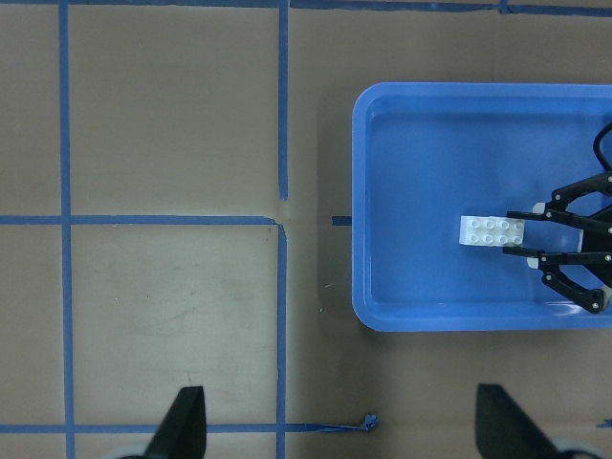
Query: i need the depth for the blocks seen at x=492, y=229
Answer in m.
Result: approx. 0.489 m
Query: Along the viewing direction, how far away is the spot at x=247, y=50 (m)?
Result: approx. 0.471 m
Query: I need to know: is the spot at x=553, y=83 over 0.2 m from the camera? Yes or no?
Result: yes
